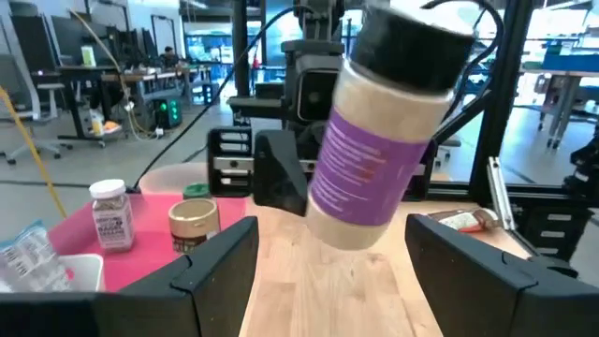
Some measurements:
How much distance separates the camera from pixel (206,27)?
Depth: 501.3 centimeters.
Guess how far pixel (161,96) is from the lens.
456.8 centimeters, roughly.
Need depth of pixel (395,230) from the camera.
I'd say 54.9 centimeters.
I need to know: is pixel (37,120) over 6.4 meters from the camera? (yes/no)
No.
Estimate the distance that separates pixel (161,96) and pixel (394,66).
The distance is about 507.8 centimeters.
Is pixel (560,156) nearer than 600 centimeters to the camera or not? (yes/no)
Yes.
